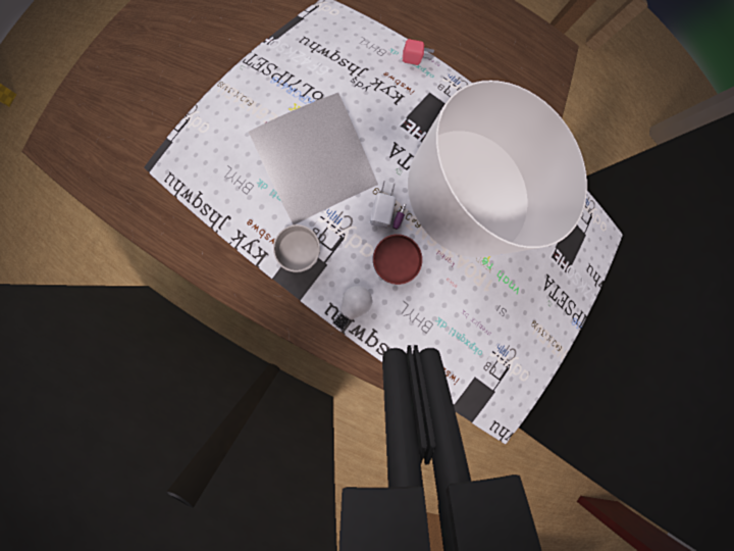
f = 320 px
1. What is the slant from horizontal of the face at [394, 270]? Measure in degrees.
0
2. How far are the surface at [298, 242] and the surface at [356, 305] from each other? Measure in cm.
10.3
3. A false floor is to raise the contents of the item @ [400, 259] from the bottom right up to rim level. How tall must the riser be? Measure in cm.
1.0
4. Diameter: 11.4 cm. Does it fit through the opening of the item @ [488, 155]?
yes
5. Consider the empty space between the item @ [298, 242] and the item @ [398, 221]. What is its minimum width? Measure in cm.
9.2
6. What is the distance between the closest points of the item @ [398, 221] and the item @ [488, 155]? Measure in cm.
0.7
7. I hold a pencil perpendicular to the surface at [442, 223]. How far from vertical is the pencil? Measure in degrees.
89
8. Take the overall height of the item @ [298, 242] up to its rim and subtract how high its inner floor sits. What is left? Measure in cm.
2.3
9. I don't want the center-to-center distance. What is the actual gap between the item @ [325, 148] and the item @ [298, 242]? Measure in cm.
0.9
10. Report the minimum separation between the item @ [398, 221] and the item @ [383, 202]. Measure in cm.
0.4
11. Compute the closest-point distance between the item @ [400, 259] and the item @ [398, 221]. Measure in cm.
0.7
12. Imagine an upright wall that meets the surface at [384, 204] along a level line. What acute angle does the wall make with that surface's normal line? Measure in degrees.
0
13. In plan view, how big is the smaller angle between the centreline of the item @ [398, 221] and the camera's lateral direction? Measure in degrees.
68
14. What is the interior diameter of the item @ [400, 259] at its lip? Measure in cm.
5.7
